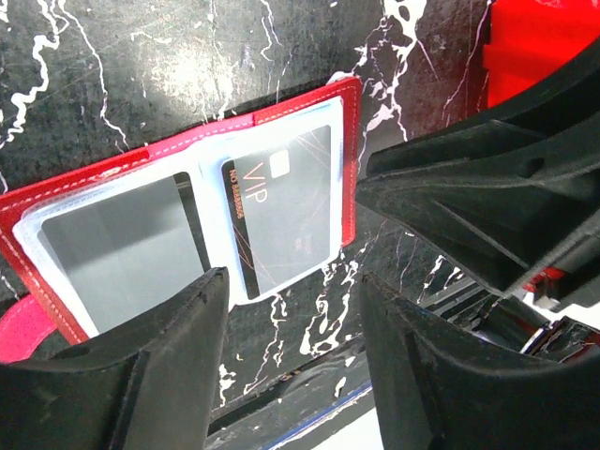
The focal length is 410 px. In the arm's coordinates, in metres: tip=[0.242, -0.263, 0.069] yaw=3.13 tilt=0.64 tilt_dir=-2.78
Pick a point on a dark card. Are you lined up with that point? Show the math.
Dark card: at (277, 180)
Going straight down, the gripper lands at: (233, 217)
Error right in the picture ≈ 0.022 m
Error up in the picture ≈ 0.012 m
Picture right, in the arm's axes = (cos(yaw), sin(yaw)) = (cos(3.13), sin(3.13)) = (-1.000, 0.012)
Picture up, in the arm's axes = (-sin(yaw), cos(yaw)) = (-0.012, -1.000)
Move = error right * picture right + error up * picture up = 0.022 * (-1.000, 0.012) + 0.012 * (-0.012, -1.000) = (-0.022, -0.012) m
Target = tip + move = (0.242, -0.263) + (-0.022, -0.012) = (0.220, -0.275) m
Length of the move = sqrt((-0.022)^2 + (-0.012)^2) = 0.025 m
Lined up (within 0.02 m)? 0.025 >= 0.02, so no
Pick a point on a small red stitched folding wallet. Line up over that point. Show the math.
Small red stitched folding wallet: at (227, 191)
Going straight down, the gripper lands at: (233, 217)
Error right in the picture ≈ -0.001 m
Error up in the picture ≈ 0.013 m
Picture right, in the arm's axes = (cos(yaw), sin(yaw)) = (cos(3.13), sin(3.13)) = (-1.000, 0.012)
Picture up, in the arm's axes = (-sin(yaw), cos(yaw)) = (-0.012, -1.000)
Move = error right * picture right + error up * picture up = -0.001 * (-1.000, 0.012) + 0.013 * (-0.012, -1.000) = (0.001, -0.013) m
Target = tip + move = (0.242, -0.263) + (0.001, -0.013) = (0.243, -0.276) m
Length of the move = sqrt(0.001^2 + (-0.013)^2) = 0.013 m
Lined up before the move (within 0.02 m)? 0.013 < 0.02, so yes
